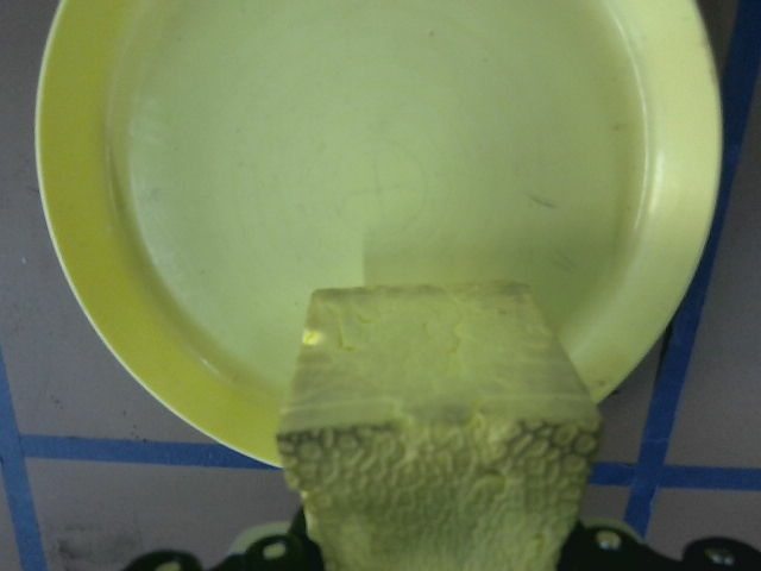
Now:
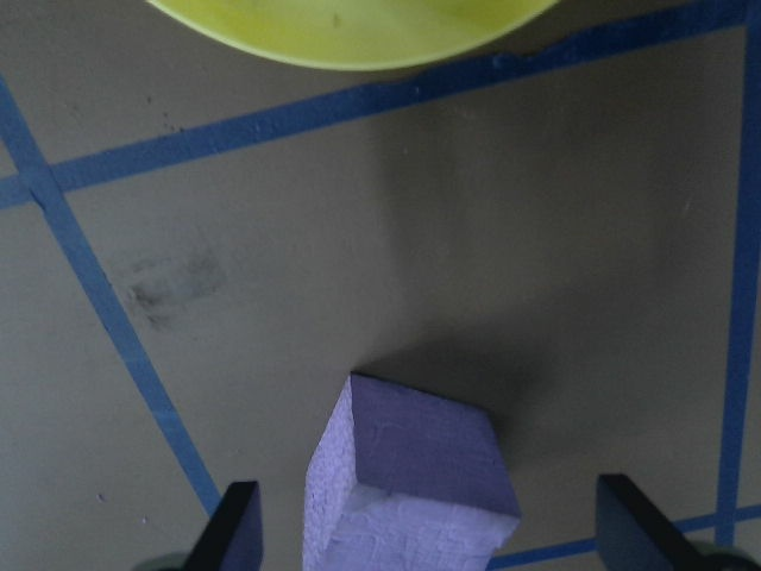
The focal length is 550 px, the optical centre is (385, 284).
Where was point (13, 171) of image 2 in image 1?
out of view
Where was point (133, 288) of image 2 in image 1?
[59, 541]
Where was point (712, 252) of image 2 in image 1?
out of view
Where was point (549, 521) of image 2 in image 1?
out of view
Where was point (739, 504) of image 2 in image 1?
out of view
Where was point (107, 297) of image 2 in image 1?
[33, 542]
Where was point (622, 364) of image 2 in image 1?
out of view
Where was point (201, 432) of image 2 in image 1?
out of view
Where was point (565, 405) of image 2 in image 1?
out of view
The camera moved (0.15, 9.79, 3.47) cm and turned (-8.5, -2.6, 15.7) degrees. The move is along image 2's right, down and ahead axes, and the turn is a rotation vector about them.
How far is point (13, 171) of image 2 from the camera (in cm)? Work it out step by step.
In image 1: out of view, so can't triangulate
Depth by eye ≈ 18.3 cm
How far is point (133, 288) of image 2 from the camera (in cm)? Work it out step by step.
In image 1: (59, 541)
Lens distortion: small
With the camera's turn undone = (59, 541) rotated by (8.5, 2.6, -15.7) degrees = (174, 511)
Disparity in y = 511 - 288 = 223 px
Pixels from centre = 511 - 284 = 227 px
Depth = (focal length × move down - pixels from centre × move ahead) / disparity = (550 × 9.79 - 227 × 3.47) / 223 = (5384.5 - 787.69) / 223 = 4596.81 / 223 = 20.6 cm
